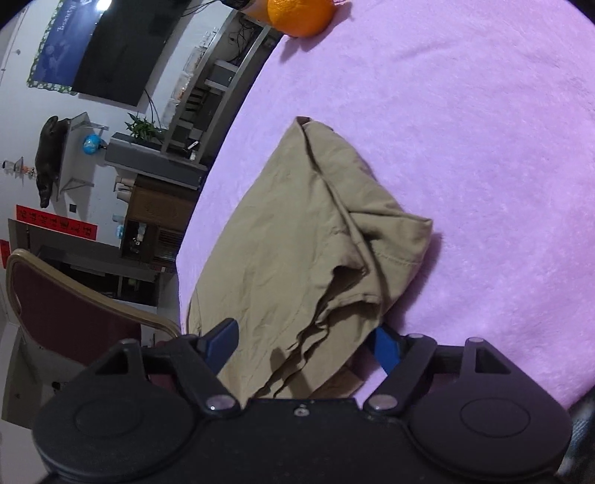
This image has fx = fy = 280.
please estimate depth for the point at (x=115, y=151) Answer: 1.73 metres.
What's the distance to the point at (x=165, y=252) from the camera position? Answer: 2.33 metres.
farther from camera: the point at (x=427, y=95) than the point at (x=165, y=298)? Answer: No.
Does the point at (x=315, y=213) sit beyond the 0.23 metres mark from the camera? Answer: No.
